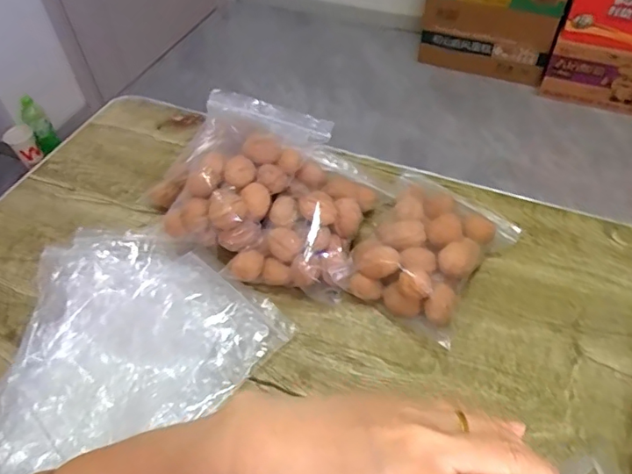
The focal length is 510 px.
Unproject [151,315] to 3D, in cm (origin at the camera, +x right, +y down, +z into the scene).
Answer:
(-15.9, 7.5, 49.6)

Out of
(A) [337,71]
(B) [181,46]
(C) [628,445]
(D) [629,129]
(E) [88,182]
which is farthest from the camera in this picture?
(B) [181,46]

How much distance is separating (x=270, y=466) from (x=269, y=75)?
1.758 m

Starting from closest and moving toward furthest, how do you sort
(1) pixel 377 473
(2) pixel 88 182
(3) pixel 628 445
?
(1) pixel 377 473
(3) pixel 628 445
(2) pixel 88 182

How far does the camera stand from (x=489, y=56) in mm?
1727

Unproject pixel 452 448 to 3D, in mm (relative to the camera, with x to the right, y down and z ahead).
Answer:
(61, 95, 236)

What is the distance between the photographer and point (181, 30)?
6.690ft

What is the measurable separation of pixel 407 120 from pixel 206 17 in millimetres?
1000

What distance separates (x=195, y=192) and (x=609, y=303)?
1.391ft

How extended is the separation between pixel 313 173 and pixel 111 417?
1.008ft

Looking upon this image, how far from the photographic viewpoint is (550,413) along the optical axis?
17.61 inches

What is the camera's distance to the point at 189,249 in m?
0.544

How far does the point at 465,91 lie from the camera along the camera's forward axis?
5.393 feet

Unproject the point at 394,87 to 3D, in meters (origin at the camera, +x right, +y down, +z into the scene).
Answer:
(0.257, -0.490, 1.662)

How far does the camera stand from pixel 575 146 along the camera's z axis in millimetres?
1623

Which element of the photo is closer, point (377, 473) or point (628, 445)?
point (377, 473)

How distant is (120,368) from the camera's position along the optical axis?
47.1 cm

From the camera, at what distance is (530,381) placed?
46.5 centimetres

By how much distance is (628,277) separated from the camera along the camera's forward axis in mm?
529

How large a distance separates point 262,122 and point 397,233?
0.204 metres

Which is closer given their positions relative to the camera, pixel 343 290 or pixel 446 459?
pixel 446 459

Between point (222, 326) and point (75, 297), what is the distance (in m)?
0.150

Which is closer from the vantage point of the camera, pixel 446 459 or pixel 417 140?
pixel 446 459
